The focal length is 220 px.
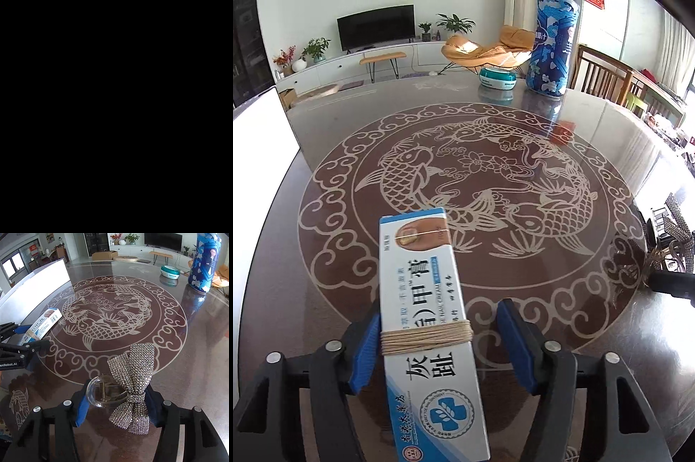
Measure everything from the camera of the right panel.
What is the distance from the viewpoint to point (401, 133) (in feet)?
0.768

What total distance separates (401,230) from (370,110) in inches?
10.48

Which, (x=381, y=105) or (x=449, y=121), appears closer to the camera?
(x=449, y=121)

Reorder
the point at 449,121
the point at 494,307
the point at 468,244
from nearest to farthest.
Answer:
the point at 494,307 < the point at 468,244 < the point at 449,121

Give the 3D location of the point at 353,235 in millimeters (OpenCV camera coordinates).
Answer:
(-82, 3, 148)

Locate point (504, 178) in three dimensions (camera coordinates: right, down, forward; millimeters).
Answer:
(38, -48, 196)

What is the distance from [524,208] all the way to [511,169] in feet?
0.165

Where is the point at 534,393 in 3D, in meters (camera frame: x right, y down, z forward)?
(0.028, 0.059, 0.061)

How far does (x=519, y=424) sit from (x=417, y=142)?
0.855ft

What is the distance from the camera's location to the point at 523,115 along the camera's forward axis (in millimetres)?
292

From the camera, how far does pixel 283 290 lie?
116 mm

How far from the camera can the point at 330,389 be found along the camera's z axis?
0.149ft

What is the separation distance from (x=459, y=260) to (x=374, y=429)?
121 millimetres

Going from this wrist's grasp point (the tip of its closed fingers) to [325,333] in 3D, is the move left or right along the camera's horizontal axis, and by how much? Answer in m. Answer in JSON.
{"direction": "left", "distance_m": 0.071}

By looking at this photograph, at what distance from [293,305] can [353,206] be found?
0.306 ft

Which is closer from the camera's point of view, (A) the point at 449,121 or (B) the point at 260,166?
(B) the point at 260,166

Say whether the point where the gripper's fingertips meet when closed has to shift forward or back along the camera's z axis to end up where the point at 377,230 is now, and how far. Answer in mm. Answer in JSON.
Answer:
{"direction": "forward", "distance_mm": 25}

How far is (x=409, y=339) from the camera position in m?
0.088

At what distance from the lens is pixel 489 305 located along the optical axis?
12.8 centimetres

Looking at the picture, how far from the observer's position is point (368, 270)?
0.134m

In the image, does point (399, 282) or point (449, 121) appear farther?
point (449, 121)

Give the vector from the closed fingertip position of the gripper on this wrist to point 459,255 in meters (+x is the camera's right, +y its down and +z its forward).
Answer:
(0.010, -0.028, 0.019)

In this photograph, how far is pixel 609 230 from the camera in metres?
0.173

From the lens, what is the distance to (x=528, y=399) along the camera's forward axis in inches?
3.72

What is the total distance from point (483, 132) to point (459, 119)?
4.5 cm

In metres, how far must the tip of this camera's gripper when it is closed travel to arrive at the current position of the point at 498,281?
0.040

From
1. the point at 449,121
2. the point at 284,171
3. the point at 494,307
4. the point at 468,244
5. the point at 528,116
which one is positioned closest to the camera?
the point at 494,307
